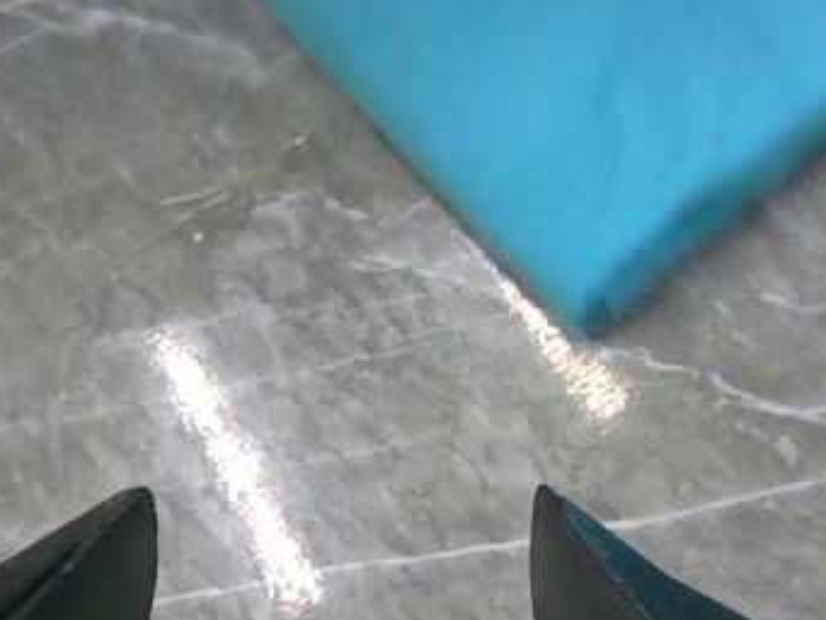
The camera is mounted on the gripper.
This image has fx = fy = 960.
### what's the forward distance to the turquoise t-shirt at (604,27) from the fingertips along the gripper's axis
I'd say 22.4 centimeters.

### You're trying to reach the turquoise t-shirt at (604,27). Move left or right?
Right, I think.

